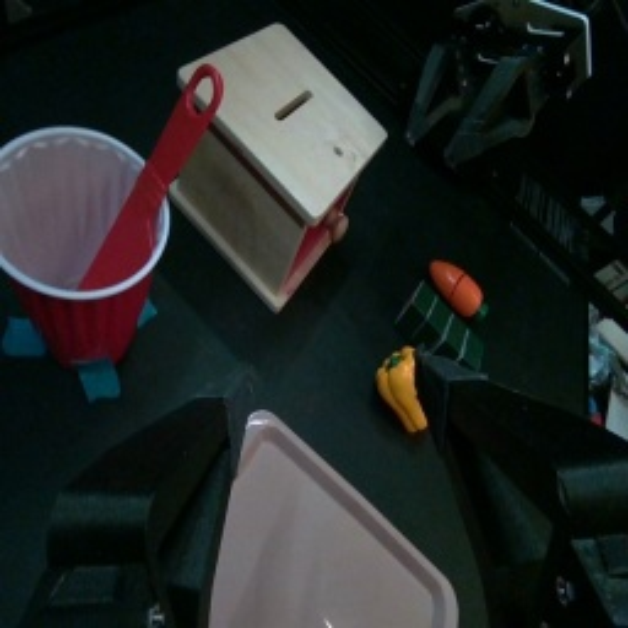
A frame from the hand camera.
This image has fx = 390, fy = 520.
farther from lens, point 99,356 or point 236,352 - point 236,352
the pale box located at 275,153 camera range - 31.5cm
